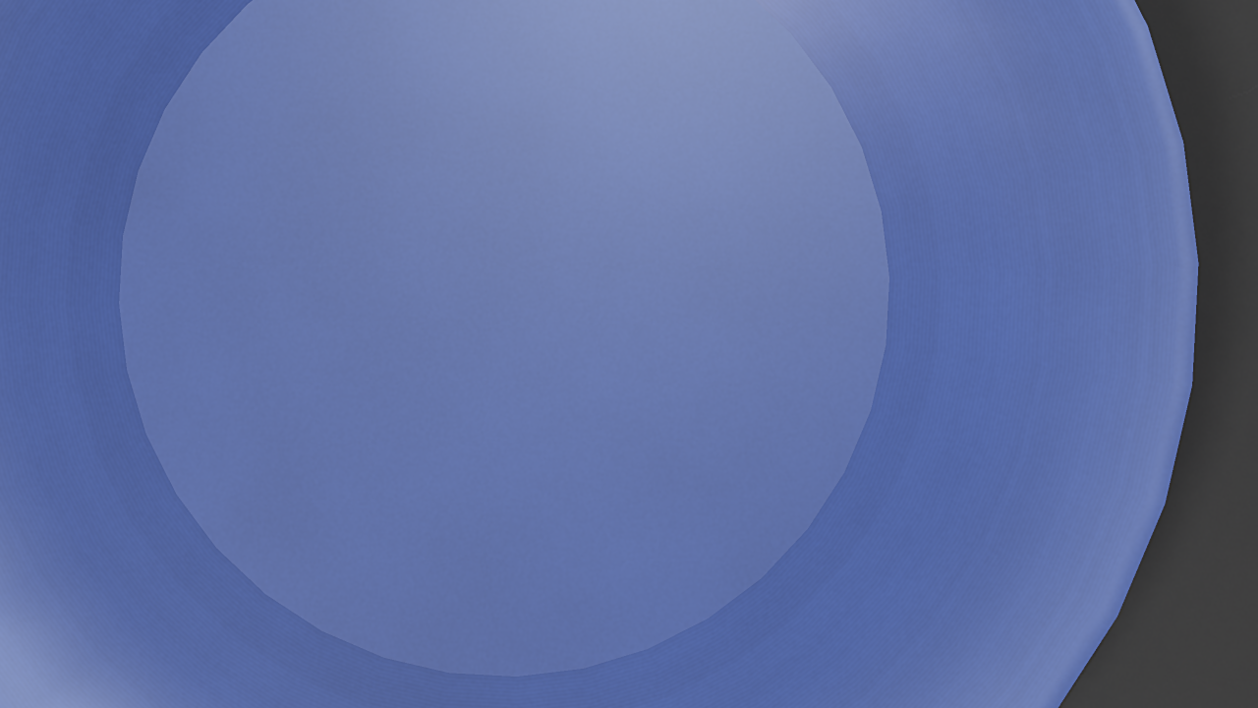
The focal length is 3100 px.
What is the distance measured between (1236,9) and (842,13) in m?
0.061

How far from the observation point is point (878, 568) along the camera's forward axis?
0.463m

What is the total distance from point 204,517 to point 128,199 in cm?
5.0

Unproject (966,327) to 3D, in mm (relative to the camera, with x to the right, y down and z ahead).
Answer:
(51, -4, 464)

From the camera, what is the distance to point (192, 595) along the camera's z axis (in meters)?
0.465

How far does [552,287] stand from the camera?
469mm

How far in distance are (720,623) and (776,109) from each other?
0.256ft

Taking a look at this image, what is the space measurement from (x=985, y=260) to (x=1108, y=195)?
21mm

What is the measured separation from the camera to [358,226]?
46.9cm

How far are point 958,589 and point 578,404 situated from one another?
0.063 meters

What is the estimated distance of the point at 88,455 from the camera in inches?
18.30

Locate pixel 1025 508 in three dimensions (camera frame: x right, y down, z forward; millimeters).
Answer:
(59, 23, 458)

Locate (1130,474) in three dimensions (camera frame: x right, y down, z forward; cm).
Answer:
(7.3, 1.8, 45.3)

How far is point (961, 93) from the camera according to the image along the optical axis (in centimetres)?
46.3

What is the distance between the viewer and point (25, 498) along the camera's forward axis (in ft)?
1.511

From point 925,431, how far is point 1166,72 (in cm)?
6.7

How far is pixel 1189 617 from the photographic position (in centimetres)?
47.2

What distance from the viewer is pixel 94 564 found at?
46.2 centimetres
